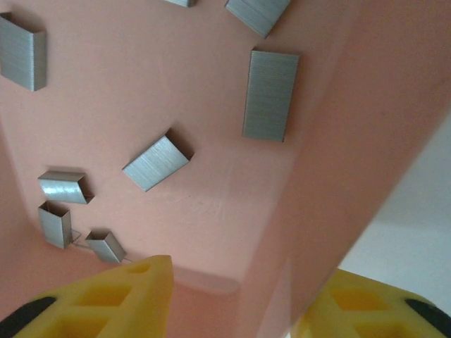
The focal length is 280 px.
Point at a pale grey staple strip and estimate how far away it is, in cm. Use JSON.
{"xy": [273, 70], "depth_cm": 7.5}
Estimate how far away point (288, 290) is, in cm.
7.4
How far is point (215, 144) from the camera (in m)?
0.094
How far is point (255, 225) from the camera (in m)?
0.111
